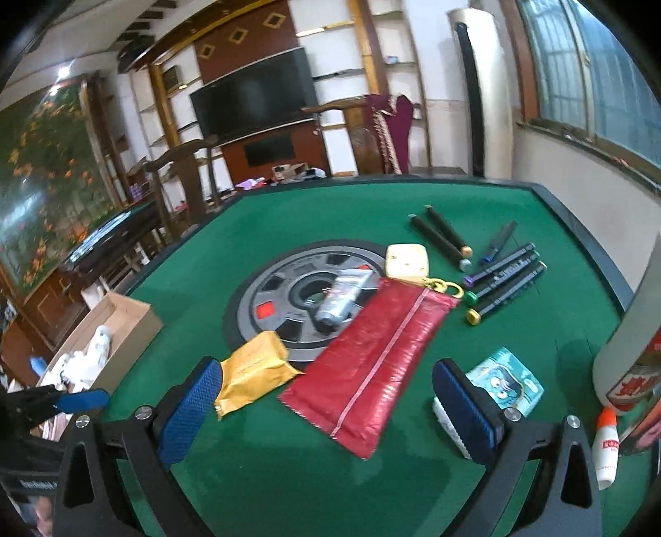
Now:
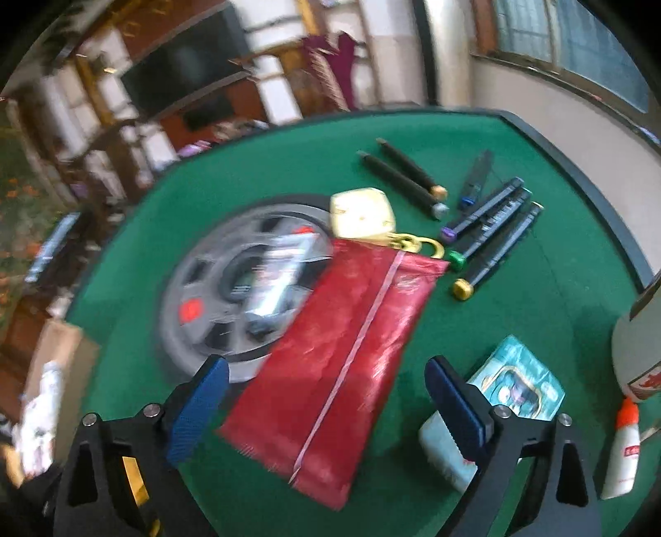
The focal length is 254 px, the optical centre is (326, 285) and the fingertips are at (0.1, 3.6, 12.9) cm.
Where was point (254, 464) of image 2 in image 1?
[305, 420]
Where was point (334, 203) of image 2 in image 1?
[390, 251]
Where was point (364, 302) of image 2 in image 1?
[398, 317]
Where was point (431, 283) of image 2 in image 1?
[446, 310]
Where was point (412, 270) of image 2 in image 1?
[433, 301]
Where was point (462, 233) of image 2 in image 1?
[478, 281]
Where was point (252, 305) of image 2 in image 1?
[326, 308]
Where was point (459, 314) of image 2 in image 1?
[468, 333]
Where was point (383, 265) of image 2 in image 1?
[414, 296]
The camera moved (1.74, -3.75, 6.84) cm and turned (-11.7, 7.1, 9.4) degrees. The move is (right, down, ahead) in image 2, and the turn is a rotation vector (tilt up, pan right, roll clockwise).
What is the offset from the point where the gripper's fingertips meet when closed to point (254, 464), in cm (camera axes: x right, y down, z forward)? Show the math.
Match in image 1: (305, 420)
Lens distortion: too large to triangulate
Depth ≈ 12.3 cm
Right of the camera ≈ -4.4 cm
Down from the camera ≈ 10.9 cm
Offset = (right, down, depth) − fingertips = (-4.4, 10.9, 12.3) − (0.1, 3.6, 12.9) = (-4.5, 7.3, -0.6) cm
Would closing now pinch that exact spot? no
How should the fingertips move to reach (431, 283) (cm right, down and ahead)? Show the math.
Match in image 1: (446, 310)
Lens distortion: small
Without the rotation = (446, 310) rotated by (11.7, -7.1, -9.4) degrees = (408, 241)
Parallax in y = 241 − 283 = -42 px
Pixels from centre = 241 − 285 = -44 px
Depth = (focal length × move down − pixels from centre × move ahead) ÷ parallax = (254 × (-3.75) − (-44) × 6.84) ÷ (-42) = (-952.5 − (-300.96)) ÷ (-42) = -651.54 ÷ (-42) = 15.5 cm
Right of the camera ≈ 6.8 cm
Down from the camera ≈ -0.2 cm
Offset = (right, down, depth) − fingertips = (6.8, -0.2, 15.5) − (0.1, 3.6, 12.9) = (6.7, -3.8, 2.6) cm
Would closing now pinch that exact spot? no
